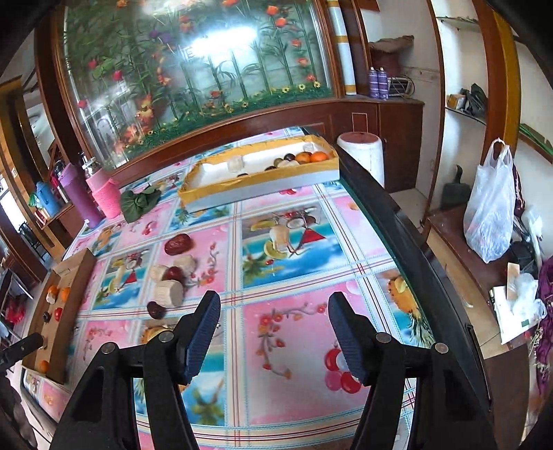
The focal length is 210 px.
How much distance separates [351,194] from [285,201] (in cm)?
10.8

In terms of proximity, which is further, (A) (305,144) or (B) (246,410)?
(A) (305,144)

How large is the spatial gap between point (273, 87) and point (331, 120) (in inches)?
17.31

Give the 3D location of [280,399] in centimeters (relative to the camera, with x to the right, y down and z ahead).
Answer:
(0.6, 13.4, 14.0)

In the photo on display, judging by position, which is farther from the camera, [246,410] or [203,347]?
[246,410]

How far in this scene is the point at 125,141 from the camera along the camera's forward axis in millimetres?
1108

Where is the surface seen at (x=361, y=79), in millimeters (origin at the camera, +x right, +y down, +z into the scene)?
(611, -1108, 1076)

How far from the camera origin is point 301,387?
0.14 m

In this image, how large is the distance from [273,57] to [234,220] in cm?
128.0

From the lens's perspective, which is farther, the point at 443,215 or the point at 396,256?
the point at 443,215

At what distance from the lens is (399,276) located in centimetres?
19.8

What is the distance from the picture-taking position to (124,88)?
872mm

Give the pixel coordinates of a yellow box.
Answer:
(263, 180)

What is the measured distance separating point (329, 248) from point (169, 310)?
0.21m

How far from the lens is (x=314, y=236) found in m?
0.27

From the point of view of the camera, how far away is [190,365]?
0.208 feet

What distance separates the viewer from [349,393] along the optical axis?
0.13 m

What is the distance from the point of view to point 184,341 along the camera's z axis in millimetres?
71

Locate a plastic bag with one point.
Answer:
(491, 211)
